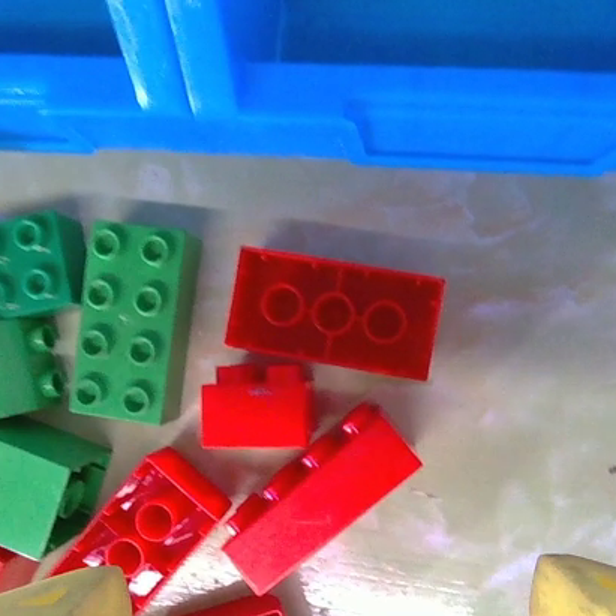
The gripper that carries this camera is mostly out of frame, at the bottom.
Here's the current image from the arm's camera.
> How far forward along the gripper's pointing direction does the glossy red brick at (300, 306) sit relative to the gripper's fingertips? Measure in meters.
Roughly 0.103m
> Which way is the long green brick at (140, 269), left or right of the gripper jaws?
Left
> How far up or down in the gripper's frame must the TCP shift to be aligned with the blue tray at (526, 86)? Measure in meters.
Up 0.074m
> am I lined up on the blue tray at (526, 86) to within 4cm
No
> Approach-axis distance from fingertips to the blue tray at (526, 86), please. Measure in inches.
Roughly 3.4in
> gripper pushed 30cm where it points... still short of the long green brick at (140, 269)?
No
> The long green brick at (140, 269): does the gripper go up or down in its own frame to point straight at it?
Up
